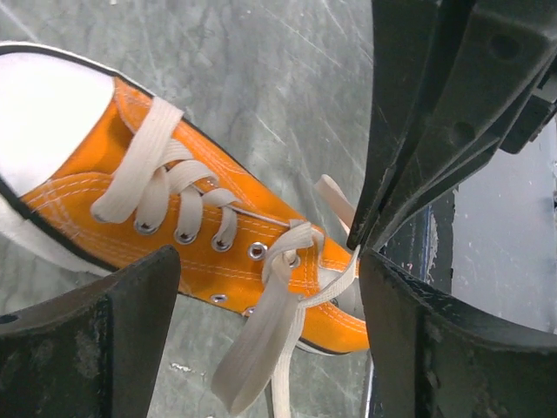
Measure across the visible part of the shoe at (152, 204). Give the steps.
True size ≈ 8.1 cm
Opposite edges: (99, 274), (206, 136)
Apparent size = √((206 - 99)² + (274 - 136)²) = 175 px
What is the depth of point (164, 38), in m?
0.217
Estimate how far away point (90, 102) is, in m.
0.146
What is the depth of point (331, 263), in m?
0.209
